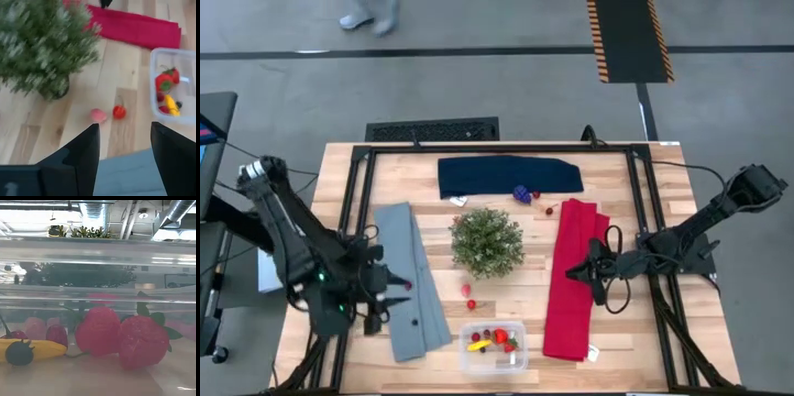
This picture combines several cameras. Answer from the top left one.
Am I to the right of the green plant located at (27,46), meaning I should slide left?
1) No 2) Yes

2) Yes

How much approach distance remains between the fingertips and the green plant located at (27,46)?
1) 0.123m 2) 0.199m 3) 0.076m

1) 0.123m

